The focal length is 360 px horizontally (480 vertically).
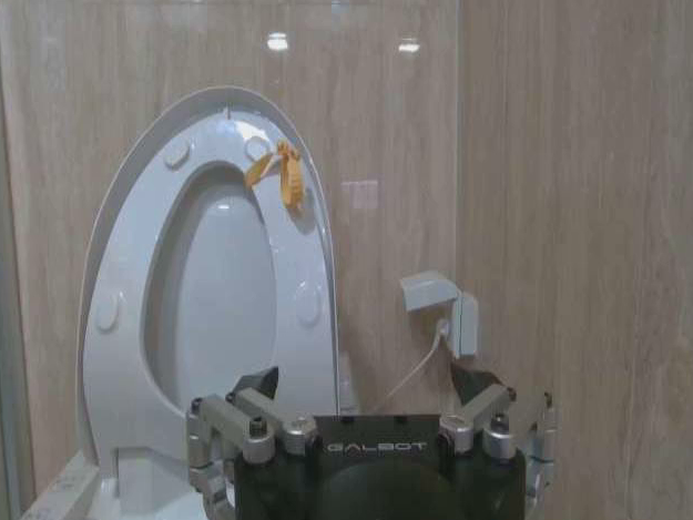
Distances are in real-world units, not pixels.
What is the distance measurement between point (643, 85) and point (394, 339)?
0.648 m

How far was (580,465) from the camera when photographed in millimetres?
433

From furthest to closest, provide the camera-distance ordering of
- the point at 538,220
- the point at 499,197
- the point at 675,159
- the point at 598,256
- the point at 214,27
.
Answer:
the point at 214,27 → the point at 499,197 → the point at 538,220 → the point at 598,256 → the point at 675,159

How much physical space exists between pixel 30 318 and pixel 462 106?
1.118m

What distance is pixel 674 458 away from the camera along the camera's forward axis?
312 millimetres

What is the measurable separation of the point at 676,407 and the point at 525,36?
0.451 metres

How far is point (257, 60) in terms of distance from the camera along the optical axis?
85.3 centimetres

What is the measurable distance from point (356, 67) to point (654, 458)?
76.8 cm

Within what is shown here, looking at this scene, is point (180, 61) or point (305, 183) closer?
point (305, 183)

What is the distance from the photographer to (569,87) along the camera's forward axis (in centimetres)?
46.2

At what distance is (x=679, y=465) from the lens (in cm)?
30.8

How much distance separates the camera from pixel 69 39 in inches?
33.22

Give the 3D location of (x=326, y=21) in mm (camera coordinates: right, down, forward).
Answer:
(-48, -423, 850)

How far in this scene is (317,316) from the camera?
0.527m

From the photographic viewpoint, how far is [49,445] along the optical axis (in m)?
0.886

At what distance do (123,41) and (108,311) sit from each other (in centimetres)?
56.7

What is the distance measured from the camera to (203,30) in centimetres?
84.7

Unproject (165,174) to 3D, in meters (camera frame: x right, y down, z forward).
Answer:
(-0.291, -0.103, 0.579)

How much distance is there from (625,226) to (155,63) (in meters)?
0.942

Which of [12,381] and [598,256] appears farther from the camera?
[12,381]

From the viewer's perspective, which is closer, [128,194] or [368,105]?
[128,194]

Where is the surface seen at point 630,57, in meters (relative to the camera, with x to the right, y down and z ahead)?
(0.296, -0.158, 0.367)

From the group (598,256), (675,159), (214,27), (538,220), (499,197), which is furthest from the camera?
(214,27)
